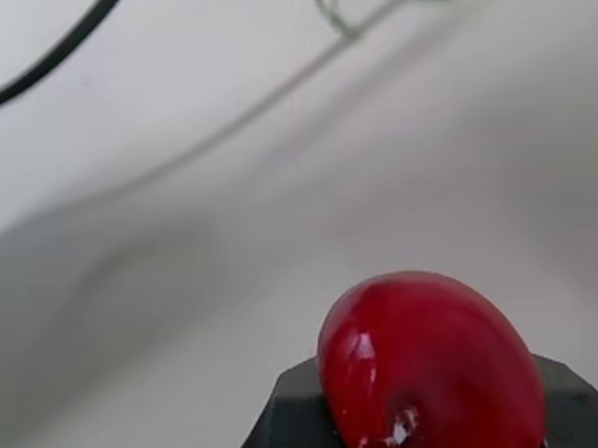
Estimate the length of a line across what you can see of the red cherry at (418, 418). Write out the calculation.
Physical size ≈ 2.0 cm
Opposite edges: (343, 440), (540, 384)
Size in the image = √((540 − 343)² + (440 − 384)²) = 205 px
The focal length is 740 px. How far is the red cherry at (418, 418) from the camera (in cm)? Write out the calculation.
Depth = focal length × physical size ÷ size in the image = 740 × 2.0 ÷ 205 = 7.2 cm
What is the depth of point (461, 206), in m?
0.204
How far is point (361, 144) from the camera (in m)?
0.228
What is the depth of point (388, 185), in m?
0.217
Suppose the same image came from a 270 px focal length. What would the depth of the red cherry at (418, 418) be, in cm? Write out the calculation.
Depth = focal length × physical size ÷ size in the image = 270 × 2.0 ÷ 205 = 2.6 cm
